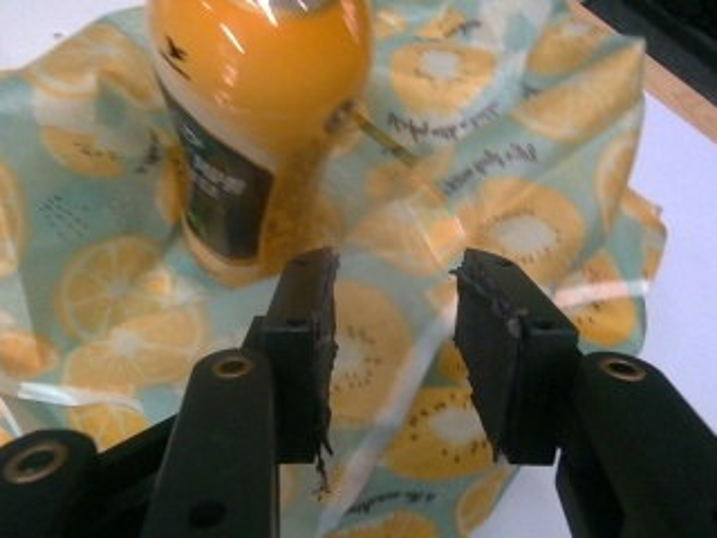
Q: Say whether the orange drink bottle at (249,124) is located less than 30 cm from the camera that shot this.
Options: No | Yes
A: Yes
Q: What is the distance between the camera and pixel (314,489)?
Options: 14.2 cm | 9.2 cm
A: 14.2 cm
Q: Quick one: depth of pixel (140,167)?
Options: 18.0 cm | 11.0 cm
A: 18.0 cm
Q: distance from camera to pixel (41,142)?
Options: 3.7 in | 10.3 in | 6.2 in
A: 6.2 in
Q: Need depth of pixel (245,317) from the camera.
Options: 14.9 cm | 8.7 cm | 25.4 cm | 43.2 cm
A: 14.9 cm
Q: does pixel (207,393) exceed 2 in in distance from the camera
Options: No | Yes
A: Yes
